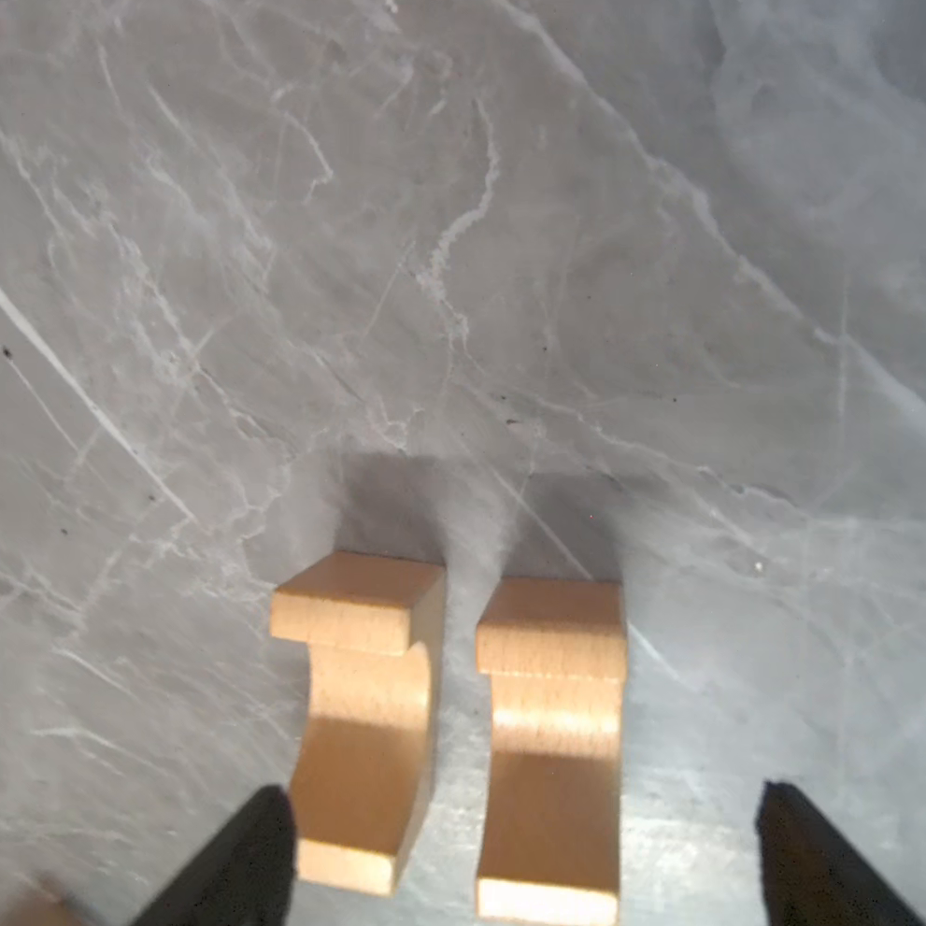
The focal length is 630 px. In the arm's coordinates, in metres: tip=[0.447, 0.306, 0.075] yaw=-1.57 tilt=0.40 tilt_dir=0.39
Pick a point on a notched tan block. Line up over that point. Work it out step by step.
Notched tan block: pixel (554, 625)
Spot straight below the gripper: (549, 684)
Gap right in the picture ≈ 0.002 m
Gap up in the picture ≈ 0.018 m
Picture right, in the arm's axes = (cos(yaw), sin(yaw)) = (cos(-1.57), sin(-1.57)) = (0.001, -1.000)
Picture up, in the arm's axes = (-sin(yaw), cos(yaw)) = (1.000, 0.001)
Move = gap right * picture right + gap up * picture up = 0.002 * (0.001, -1.000) + 0.018 * (1.000, 0.001) = (0.018, -0.002) m
Target = tip + move = (0.447, 0.306) + (0.018, -0.002) = (0.465, 0.304) m
Distance to move = sqrt(0.018^2 + (-0.002)^2) = 0.018 m
Lined up already (within 0.02 m)? 0.018 < 0.02, so yes
